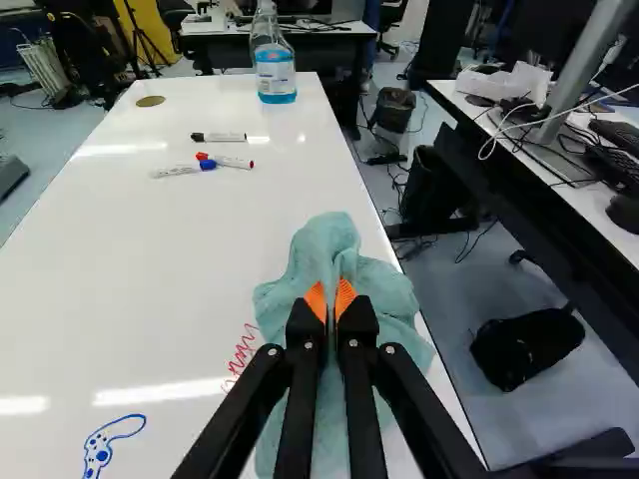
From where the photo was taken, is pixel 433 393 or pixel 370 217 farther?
pixel 370 217

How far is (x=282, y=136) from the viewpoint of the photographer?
22.03 inches

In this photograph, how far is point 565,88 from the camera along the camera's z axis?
1.539 feet

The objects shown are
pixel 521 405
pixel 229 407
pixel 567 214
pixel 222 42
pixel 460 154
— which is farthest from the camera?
pixel 222 42

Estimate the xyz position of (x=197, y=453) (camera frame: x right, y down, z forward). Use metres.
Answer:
(-0.046, 0.070, 0.081)

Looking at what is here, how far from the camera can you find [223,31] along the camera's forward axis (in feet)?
4.417

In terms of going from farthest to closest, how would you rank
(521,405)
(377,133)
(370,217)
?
1. (377,133)
2. (521,405)
3. (370,217)

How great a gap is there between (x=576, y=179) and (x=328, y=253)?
1.988 ft

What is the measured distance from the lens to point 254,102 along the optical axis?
66.8 cm

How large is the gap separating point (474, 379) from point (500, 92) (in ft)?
3.419

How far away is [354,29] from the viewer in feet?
5.260

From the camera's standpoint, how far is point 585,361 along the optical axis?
3.337ft

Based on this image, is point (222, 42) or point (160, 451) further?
point (222, 42)

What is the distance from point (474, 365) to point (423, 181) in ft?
2.893

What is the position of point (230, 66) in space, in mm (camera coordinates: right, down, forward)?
(-619, -1148, 1466)

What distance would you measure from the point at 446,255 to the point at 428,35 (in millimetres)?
2663

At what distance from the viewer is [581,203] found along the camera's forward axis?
17.63 inches

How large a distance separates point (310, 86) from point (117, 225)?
0.685 metres

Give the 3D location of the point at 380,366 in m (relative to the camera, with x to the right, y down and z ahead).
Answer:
(0.026, 0.059, 0.120)

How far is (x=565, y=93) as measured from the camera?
473 millimetres

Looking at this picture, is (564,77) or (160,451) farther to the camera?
(564,77)

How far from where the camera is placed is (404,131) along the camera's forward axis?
1.788m

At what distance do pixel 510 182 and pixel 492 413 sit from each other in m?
0.866
